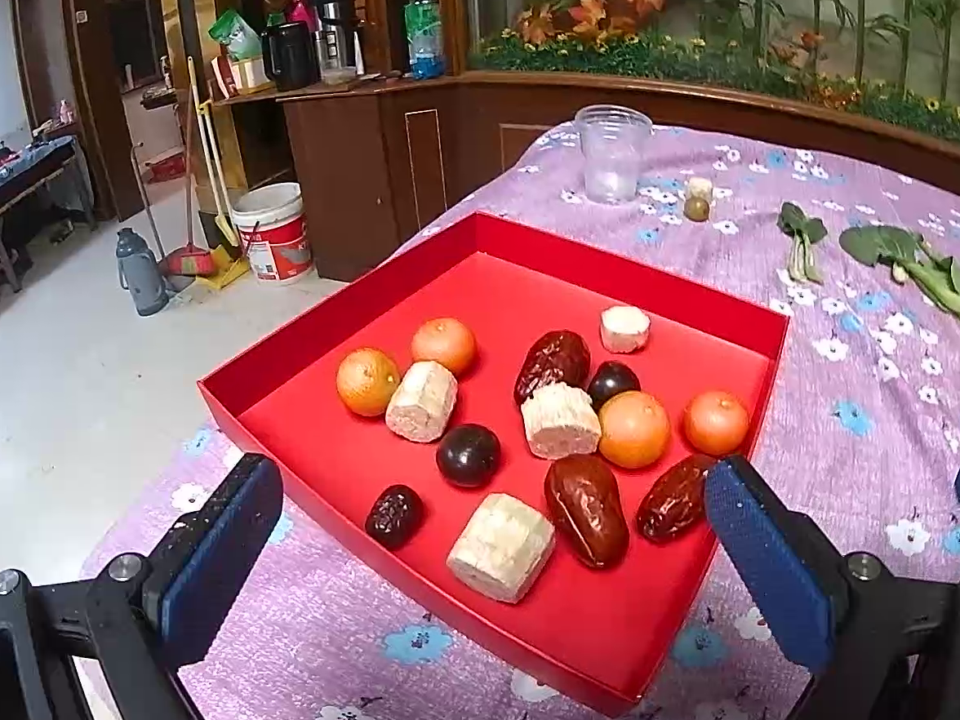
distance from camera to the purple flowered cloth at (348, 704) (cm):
13.2
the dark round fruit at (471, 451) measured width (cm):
2.6
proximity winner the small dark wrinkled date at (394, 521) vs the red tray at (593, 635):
red tray
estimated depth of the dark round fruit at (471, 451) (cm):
20.5
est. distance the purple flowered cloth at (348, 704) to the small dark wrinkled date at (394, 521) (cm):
7.7
